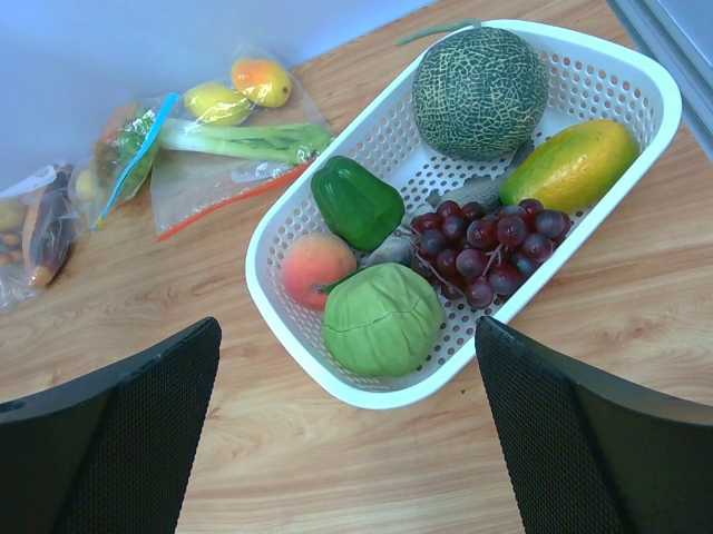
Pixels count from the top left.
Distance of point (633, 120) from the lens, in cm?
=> 34.9cm
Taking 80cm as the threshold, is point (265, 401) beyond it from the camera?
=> no
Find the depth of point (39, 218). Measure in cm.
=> 73.1cm
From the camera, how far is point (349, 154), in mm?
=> 435mm
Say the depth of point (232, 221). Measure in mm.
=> 571mm
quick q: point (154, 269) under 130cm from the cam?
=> yes
